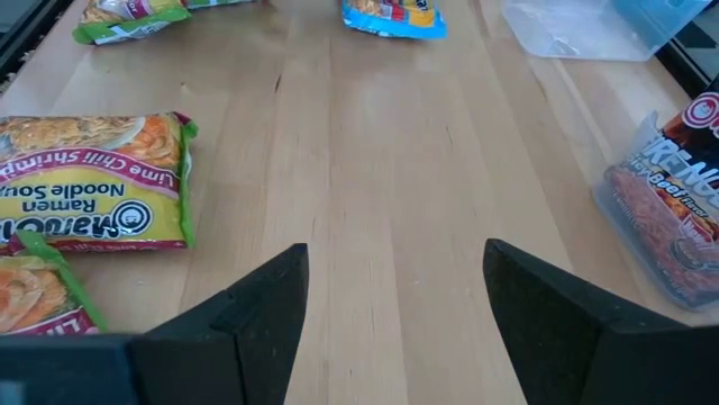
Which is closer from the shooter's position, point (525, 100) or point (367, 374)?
point (367, 374)

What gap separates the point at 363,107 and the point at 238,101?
115 mm

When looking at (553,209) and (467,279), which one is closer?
(467,279)

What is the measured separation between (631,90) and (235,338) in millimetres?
520

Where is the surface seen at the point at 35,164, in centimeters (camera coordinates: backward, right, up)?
(-22.5, -20.0, 2.3)

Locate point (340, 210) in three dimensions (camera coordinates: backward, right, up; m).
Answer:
(-0.280, -0.014, -0.006)

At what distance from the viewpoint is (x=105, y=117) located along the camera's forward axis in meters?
0.260

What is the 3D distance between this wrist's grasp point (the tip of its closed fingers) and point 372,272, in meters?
0.148

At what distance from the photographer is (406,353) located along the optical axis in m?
0.226

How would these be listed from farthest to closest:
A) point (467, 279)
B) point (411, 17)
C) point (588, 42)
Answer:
point (588, 42), point (411, 17), point (467, 279)

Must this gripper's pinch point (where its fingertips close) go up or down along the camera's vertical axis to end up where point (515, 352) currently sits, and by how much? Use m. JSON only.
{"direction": "down", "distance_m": 0.018}

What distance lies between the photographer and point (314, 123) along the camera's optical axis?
0.330m

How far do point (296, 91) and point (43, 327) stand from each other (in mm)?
258

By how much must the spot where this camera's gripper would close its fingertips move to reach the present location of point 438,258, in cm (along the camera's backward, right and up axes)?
(-15.8, 4.7, -2.2)

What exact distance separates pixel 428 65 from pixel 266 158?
8.43 inches

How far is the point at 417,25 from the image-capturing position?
0.409 m

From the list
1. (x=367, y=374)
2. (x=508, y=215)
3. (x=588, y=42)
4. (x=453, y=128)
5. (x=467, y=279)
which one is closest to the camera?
(x=367, y=374)

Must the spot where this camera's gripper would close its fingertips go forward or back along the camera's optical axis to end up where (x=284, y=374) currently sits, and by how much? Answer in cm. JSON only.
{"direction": "back", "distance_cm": 2.3}

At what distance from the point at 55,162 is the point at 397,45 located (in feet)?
1.103

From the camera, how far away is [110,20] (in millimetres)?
331

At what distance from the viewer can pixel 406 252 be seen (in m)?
0.266

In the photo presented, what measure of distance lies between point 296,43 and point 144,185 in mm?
237

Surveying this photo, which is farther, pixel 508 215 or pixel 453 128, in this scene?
pixel 453 128

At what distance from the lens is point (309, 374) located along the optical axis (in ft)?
0.697

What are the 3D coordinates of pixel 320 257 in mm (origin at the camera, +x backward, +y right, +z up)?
(-256, -27, -38)

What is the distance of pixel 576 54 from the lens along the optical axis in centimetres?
44.6

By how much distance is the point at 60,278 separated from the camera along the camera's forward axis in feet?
0.641
